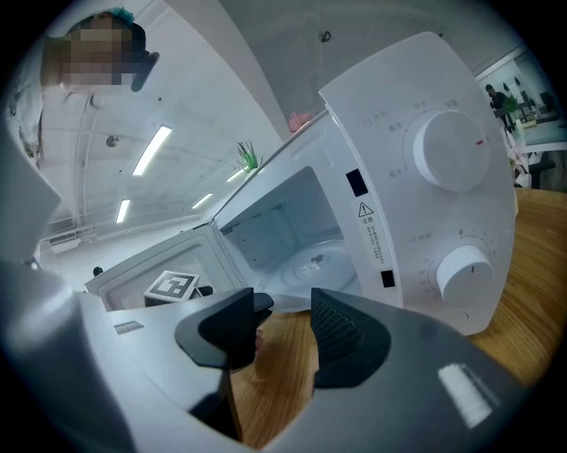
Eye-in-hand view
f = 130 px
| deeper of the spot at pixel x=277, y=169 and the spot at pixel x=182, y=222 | The spot at pixel x=182, y=222. |
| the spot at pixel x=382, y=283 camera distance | 0.116m. |
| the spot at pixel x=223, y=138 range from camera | 3.035m. |
